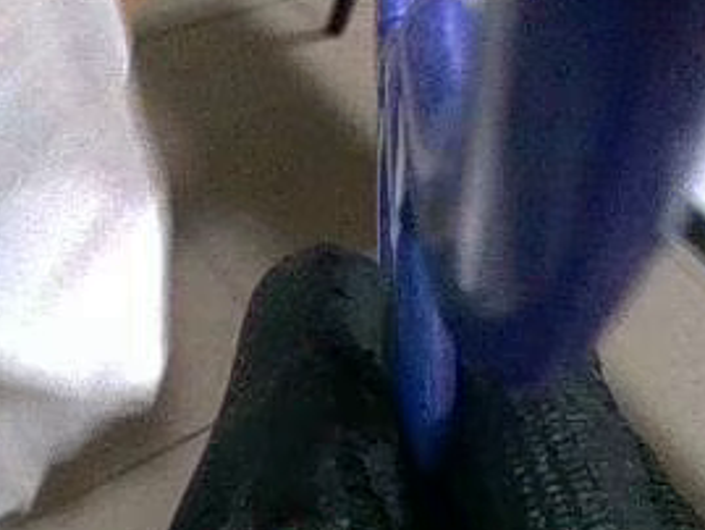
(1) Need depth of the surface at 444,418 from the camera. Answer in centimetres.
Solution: 7.0 cm
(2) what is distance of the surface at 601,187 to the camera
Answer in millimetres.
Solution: 65 mm
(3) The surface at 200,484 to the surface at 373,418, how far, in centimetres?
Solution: 1.2 cm
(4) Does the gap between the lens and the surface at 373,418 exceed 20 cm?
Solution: no
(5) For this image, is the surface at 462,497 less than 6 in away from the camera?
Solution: yes
